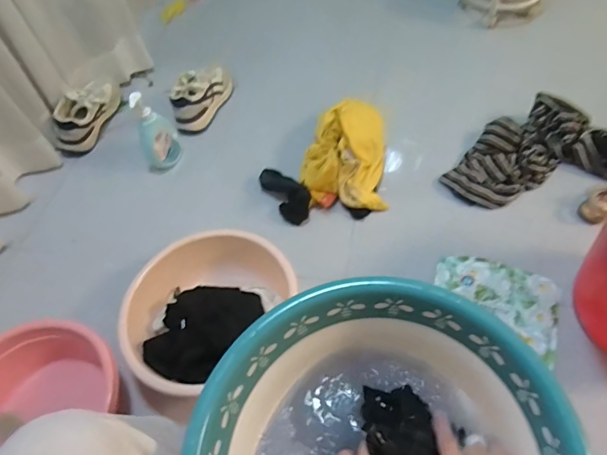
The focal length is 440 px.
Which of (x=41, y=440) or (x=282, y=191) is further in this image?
(x=282, y=191)

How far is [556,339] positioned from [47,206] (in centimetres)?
123.2

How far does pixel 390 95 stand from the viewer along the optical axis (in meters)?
2.068

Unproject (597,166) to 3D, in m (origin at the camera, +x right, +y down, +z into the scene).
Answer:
(0.711, -0.147, 1.009)

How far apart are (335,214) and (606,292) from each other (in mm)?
577

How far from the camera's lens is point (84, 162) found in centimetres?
126.7

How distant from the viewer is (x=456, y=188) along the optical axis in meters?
1.038

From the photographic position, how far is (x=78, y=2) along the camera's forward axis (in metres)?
1.340

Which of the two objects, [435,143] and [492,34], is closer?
[492,34]

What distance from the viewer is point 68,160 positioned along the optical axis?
1.275m

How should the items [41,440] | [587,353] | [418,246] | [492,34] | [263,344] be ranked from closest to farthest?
1. [41,440]
2. [263,344]
3. [587,353]
4. [418,246]
5. [492,34]

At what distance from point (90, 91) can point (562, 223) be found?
4.220 feet

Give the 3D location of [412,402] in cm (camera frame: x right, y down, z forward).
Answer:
(12.6, 20.2, 49.8)

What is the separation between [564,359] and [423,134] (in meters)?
1.564

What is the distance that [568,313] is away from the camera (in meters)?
0.824

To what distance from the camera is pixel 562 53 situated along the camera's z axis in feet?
6.072

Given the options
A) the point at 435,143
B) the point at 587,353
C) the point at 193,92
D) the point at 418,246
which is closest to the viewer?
the point at 587,353

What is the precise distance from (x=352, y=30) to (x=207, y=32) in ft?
2.088

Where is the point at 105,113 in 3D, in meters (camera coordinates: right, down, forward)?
(-0.563, -0.327, 1.313)

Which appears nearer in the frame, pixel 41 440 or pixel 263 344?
pixel 41 440

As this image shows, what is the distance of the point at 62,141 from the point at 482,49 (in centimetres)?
173.3

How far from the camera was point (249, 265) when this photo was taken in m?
0.970

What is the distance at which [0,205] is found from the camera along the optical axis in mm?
1139
